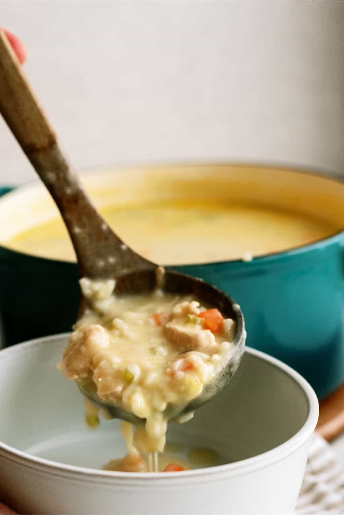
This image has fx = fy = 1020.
[request] what length is the chunk of chicken near 83,351
[reply] Around 1.1 inches
[request] Camera-to-chunk of chicken near 83,351 range?
[reply] Around 18.7 inches
